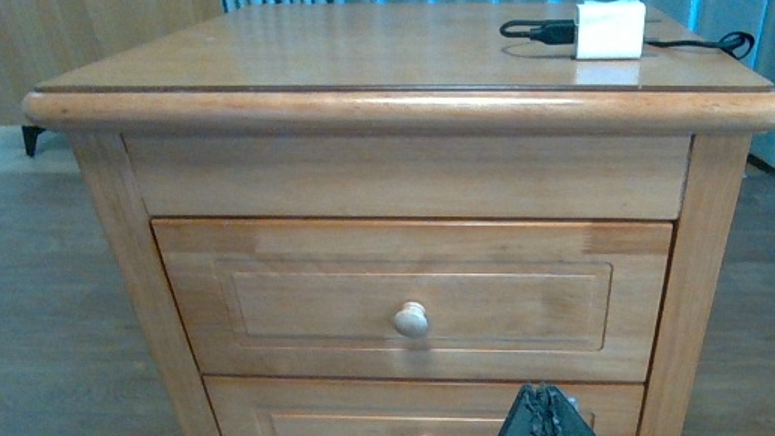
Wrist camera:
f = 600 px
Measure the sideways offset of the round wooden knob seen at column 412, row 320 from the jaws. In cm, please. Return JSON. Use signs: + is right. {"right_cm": -5.5}
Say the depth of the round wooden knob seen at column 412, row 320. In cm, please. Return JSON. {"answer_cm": 43.7}
